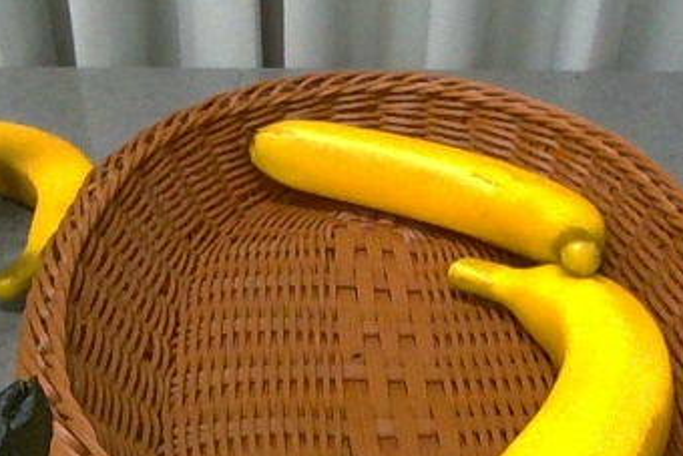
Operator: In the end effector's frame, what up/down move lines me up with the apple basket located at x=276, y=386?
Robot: 146 mm down
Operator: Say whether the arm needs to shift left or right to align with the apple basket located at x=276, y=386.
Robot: left
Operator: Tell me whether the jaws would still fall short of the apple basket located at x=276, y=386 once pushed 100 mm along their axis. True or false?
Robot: True
